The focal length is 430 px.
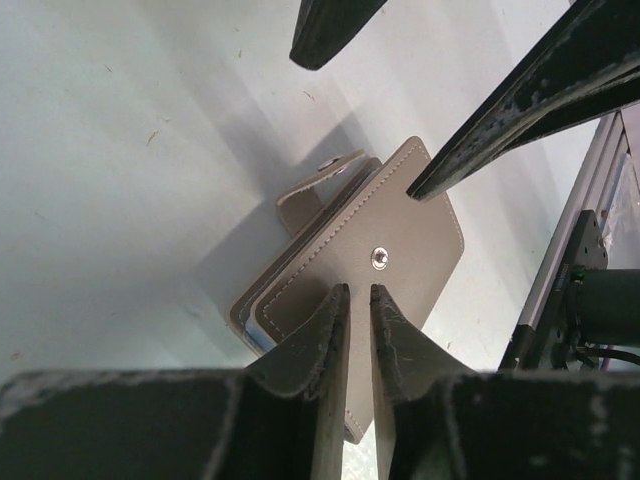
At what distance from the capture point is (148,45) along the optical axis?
0.462 ft

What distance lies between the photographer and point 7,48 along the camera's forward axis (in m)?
0.118

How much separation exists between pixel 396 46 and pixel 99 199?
0.165m

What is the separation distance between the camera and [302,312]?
5.56 inches

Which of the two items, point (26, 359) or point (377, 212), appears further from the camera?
point (377, 212)

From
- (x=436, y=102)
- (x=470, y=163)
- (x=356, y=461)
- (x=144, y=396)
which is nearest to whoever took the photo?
(x=144, y=396)

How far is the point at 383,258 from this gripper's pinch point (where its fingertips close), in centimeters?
2.3

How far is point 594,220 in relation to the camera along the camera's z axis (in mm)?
385

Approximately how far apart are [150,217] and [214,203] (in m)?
0.022

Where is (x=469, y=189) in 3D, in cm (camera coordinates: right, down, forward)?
(9.4, -3.2, 26.2)

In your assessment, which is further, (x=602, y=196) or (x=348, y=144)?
(x=602, y=196)

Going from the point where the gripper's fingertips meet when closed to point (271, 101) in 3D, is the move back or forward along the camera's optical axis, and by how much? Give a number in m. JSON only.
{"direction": "forward", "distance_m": 0.021}

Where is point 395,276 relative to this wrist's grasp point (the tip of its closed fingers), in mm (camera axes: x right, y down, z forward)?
(17, -4, 22)

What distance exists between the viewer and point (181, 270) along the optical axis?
0.144m

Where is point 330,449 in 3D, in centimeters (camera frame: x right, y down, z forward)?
(0.2, 3.6, 7.3)

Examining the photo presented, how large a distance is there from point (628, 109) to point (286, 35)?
20.83 inches

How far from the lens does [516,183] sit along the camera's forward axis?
0.307 m

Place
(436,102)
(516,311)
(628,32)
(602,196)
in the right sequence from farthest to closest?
1. (602,196)
2. (516,311)
3. (436,102)
4. (628,32)

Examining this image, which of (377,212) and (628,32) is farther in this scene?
(377,212)

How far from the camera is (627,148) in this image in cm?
52.5

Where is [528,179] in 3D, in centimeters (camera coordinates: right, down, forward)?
(16.3, -4.8, 32.1)

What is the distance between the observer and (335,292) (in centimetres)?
13.1

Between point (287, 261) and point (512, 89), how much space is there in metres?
0.103

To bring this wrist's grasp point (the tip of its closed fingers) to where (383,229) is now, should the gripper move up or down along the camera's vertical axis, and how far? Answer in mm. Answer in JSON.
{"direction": "up", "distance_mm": 22}

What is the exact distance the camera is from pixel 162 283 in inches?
5.50

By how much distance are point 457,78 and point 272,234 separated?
0.170 meters

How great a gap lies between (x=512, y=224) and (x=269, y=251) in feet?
0.679
